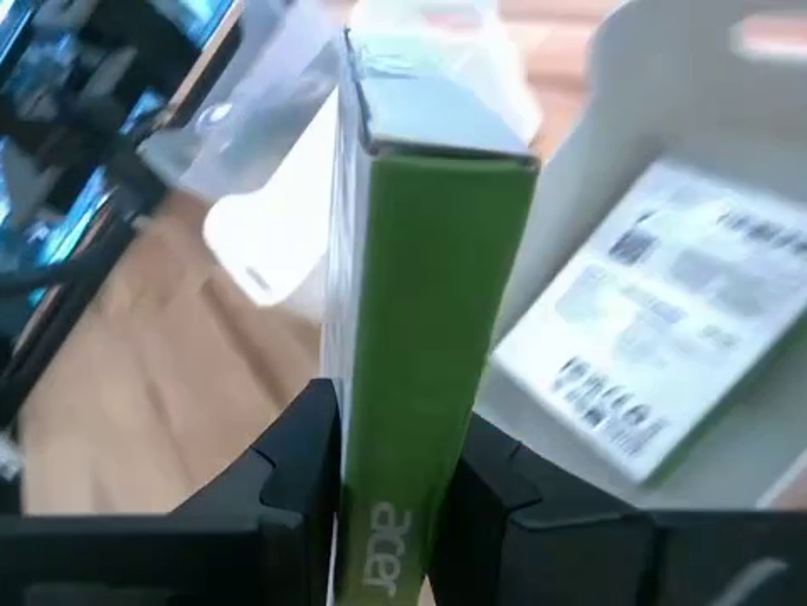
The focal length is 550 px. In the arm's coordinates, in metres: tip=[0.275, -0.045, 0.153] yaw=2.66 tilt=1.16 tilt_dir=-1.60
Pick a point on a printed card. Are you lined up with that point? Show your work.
Printed card: pixel (683, 339)
Spot straight below the gripper: (635, 522)
Error right in the image ≈ 0.037 m
Error up in the image ≈ 0.061 m
Image right, in the arm's axes = (cos(yaw), sin(yaw)) = (cos(2.66), sin(2.66)) = (-0.886, 0.463)
Image up, in the arm's axes = (-sin(yaw), cos(yaw)) = (-0.463, -0.886)
Move = error right × image right + error up × image up = 0.037 × (-0.886, 0.463) + 0.061 × (-0.463, -0.886) = (-0.061, -0.037) m
New position = tip + move = (0.275, -0.045) + (-0.061, -0.037) = (0.214, -0.082) m
Length of the move = √((-0.061)² + (-0.037)²) = 0.071 m
Lined up (within 0.02 m)? 0.071 ≥ 0.02, so no
